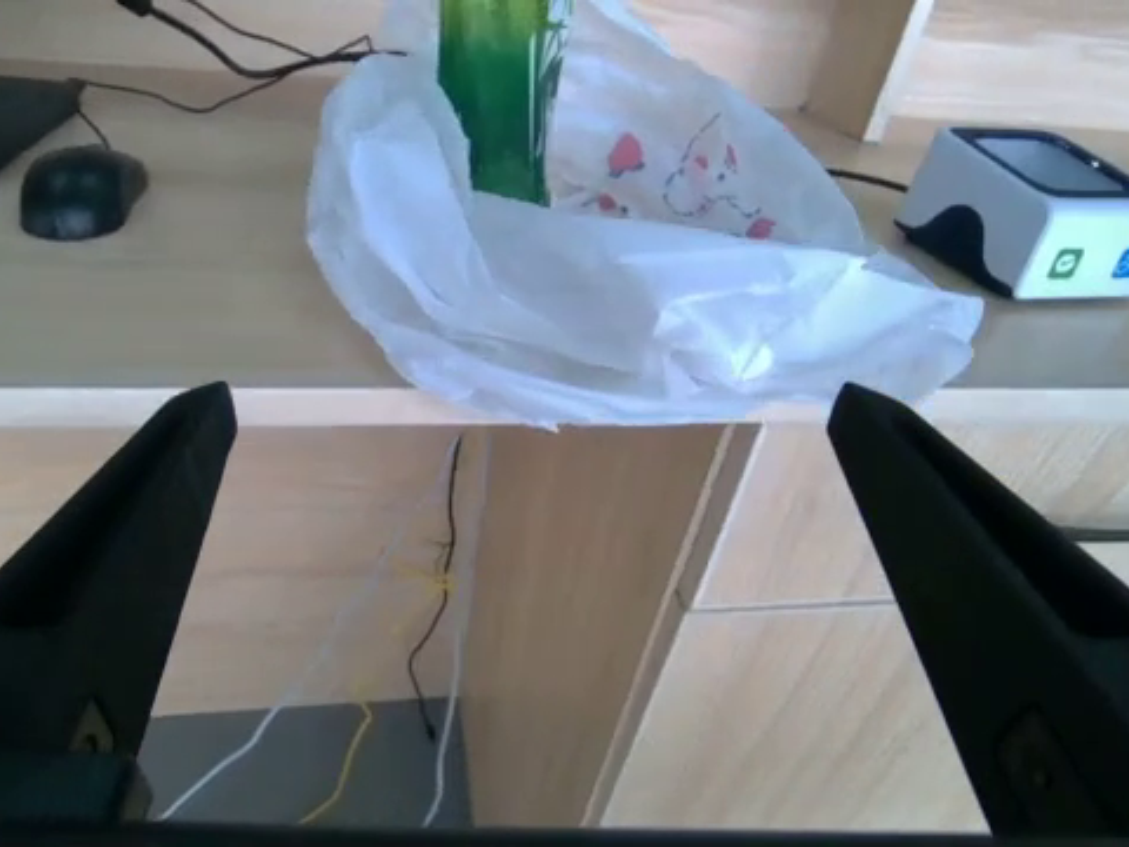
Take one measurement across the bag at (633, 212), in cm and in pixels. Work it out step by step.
Actual size ≈ 23.7 cm
Endpoints: (309, 212), (854, 212)
Size in the image = 854 - 309 = 545 px
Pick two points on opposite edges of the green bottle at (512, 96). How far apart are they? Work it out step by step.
Actual size ≈ 5.4 cm
Endpoints: (442, 87), (554, 102)
Size in the image = √((554 - 442)² + (102 - 87)²) = 113 px
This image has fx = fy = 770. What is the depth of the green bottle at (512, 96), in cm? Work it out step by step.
Distance = focal length × actual size / size in the image = 770 × 5.4 / 113 = 36.8 cm
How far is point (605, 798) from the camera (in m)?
0.538
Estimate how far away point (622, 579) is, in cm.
48.8
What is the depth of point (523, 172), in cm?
37.9
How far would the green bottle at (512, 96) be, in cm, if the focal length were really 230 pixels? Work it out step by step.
Distance = focal length × actual size / size in the image = 230 × 5.4 / 113 = 11.0 cm
